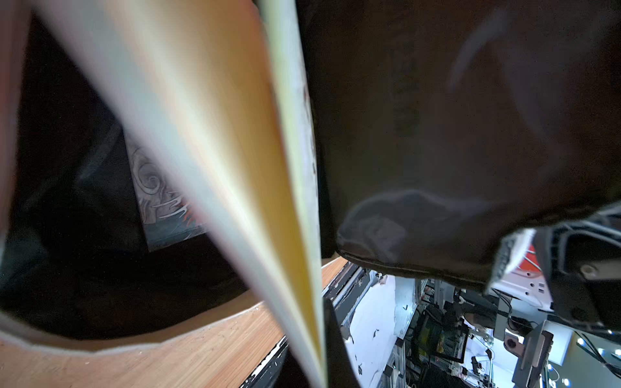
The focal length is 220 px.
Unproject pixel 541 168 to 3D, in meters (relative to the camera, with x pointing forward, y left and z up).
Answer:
(0.113, -0.118, 0.009)

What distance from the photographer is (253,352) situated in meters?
0.303

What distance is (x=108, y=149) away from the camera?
0.530 ft

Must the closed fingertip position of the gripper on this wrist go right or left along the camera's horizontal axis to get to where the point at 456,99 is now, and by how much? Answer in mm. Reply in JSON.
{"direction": "right", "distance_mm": 82}

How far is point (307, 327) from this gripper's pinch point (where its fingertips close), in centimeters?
2.2

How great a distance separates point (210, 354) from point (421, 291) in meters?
1.012

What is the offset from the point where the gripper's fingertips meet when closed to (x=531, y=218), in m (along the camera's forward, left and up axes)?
(0.026, -0.120, 0.034)

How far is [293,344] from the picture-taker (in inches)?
2.65

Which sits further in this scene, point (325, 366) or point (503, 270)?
point (503, 270)

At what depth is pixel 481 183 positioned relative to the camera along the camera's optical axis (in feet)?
0.427

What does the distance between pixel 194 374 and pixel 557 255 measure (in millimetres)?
347

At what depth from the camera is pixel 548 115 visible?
0.107m

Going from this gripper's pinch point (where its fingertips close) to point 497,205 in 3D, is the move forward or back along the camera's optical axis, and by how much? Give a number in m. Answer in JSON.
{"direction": "forward", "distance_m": 0.036}

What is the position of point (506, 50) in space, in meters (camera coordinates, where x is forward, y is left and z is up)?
(0.109, -0.096, 0.064)

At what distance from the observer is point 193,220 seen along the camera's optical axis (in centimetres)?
20.8

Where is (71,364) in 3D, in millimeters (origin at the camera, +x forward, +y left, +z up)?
(169, 190, -130)

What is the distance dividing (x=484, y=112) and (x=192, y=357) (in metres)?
0.335

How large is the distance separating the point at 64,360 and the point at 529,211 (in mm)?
332

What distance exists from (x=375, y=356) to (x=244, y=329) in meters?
0.560

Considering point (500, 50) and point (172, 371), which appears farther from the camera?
point (172, 371)

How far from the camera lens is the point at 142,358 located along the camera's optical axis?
0.205 meters

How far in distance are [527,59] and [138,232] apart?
27.7 centimetres

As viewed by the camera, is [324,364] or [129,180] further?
[129,180]

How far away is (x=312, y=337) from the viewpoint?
0.069 meters

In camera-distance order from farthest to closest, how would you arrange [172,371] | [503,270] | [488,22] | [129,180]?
[172,371], [129,180], [503,270], [488,22]

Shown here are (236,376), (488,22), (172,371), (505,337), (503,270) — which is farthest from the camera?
(505,337)

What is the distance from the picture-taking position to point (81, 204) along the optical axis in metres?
0.157
